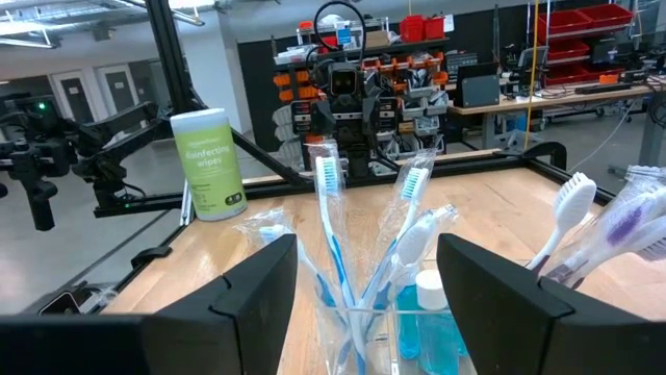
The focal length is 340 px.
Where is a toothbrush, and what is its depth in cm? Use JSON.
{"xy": [577, 192], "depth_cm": 17.8}
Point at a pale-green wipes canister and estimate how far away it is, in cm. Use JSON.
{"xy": [202, 128], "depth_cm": 61.3}
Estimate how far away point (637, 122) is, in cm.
386.9
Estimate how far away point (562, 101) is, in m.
2.068
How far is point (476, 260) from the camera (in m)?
0.082
